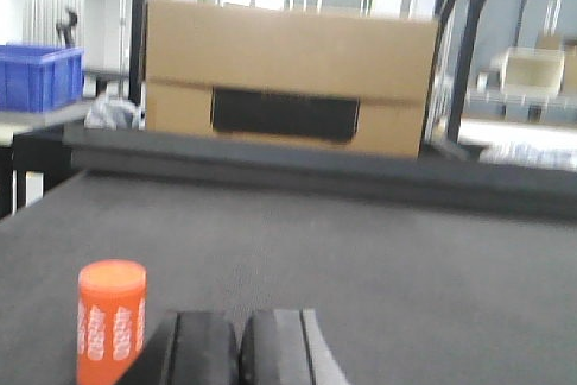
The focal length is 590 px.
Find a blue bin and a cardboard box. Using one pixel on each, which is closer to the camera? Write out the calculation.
Blue bin: at (10, 75), depth ≈ 150.9 cm
Cardboard box: at (290, 75), depth ≈ 92.5 cm
Compare the depths: 92.5 < 150.9
Closer to the camera: cardboard box
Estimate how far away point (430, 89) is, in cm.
107.1
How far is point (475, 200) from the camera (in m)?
0.948
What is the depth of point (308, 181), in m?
0.939
